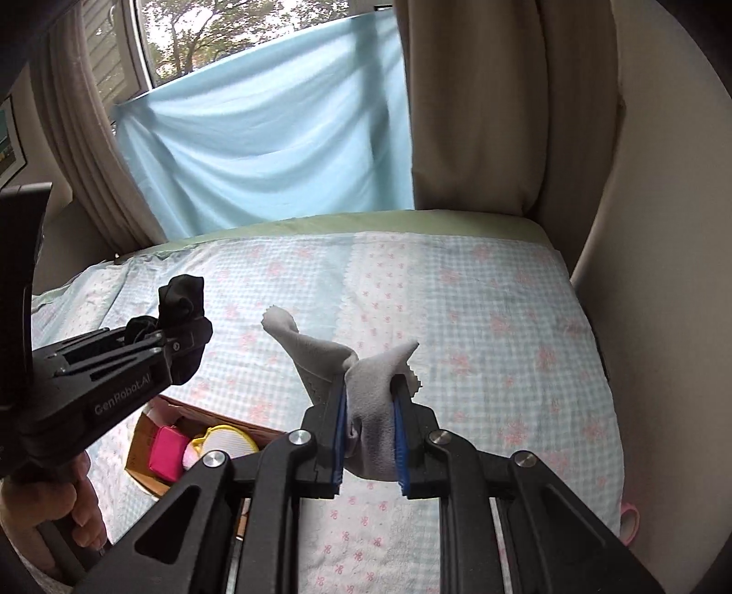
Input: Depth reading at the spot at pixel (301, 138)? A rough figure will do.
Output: The spot at pixel (301, 138) sits 0.83m from the camera.
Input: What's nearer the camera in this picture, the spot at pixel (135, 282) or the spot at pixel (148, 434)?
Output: Of the spot at pixel (135, 282) and the spot at pixel (148, 434), nearest the camera position is the spot at pixel (148, 434).
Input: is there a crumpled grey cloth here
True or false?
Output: True
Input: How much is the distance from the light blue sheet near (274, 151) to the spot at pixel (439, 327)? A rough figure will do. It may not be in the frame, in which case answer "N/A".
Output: The distance separating the light blue sheet near (274, 151) and the spot at pixel (439, 327) is roughly 0.86m.
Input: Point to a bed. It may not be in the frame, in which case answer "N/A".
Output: (503, 320)
